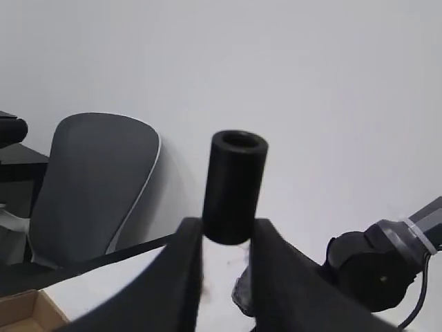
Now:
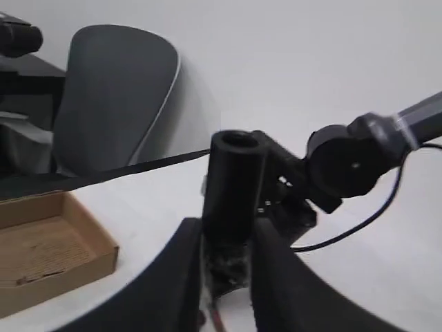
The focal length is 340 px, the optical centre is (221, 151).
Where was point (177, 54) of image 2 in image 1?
[158, 137]
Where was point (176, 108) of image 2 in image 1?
[157, 189]
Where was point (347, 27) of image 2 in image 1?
[311, 113]
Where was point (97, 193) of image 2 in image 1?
[72, 288]
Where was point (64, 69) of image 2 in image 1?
[47, 155]
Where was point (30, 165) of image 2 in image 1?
[4, 254]
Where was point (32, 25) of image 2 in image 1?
[17, 118]
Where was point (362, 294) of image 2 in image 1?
out of view
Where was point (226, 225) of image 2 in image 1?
moved
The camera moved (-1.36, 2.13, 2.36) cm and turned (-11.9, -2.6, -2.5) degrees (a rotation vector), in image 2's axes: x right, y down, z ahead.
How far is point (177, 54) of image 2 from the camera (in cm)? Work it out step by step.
Match in image 1: (158, 137)
Lens distortion: small
With the camera's turn undone = (158, 137) rotated by (11.9, 2.6, 2.5) degrees = (174, 62)
Parallax in y = 62 − 54 = 8 px, too small to triangulate
Depth ≈ 94.6 cm
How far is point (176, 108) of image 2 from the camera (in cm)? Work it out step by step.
Match in image 1: (157, 189)
Lens distortion: small
With the camera's turn undone = (157, 189) rotated by (11.9, 2.6, 2.5) degrees = (173, 116)
Parallax in y = 116 − 108 = 8 px, too small to triangulate
Depth ≈ 104.3 cm
